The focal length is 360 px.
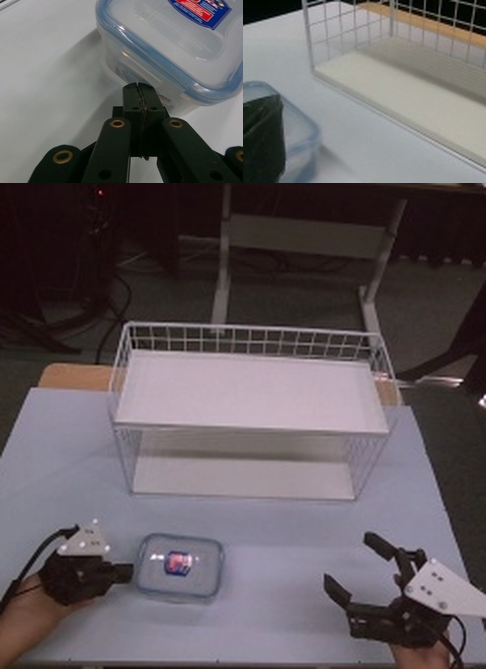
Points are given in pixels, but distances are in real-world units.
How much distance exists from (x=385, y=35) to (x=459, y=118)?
24.1 cm

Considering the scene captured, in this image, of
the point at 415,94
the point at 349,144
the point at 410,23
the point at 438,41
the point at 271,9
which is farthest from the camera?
the point at 271,9

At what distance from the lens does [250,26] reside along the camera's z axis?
640 mm

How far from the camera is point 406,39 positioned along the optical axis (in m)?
0.54

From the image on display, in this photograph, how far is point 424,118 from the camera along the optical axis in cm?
36.5

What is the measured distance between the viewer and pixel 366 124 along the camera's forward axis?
38.2 centimetres

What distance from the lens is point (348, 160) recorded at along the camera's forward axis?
333mm

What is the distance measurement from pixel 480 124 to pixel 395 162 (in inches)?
3.81

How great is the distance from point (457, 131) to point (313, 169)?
0.14 m

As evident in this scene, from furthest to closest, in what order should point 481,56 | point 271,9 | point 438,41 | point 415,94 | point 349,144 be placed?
point 271,9, point 438,41, point 481,56, point 415,94, point 349,144

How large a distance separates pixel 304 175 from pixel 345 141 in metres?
0.07

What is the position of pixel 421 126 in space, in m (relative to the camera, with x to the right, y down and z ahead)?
(0.058, 0.036, 0.355)

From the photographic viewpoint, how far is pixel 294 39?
58.5 centimetres

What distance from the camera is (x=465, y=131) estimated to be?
344 millimetres

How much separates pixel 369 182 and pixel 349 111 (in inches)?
4.40

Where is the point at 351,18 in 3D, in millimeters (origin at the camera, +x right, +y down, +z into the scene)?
(-23, -135, 667)

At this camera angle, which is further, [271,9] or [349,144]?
[271,9]

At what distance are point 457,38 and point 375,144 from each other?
0.28 metres

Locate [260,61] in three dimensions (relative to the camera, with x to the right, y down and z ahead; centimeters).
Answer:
(-14.8, -4.3, 51.9)

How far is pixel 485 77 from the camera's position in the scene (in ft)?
1.43

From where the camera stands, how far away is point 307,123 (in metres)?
0.30

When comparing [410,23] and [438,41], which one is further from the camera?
[410,23]
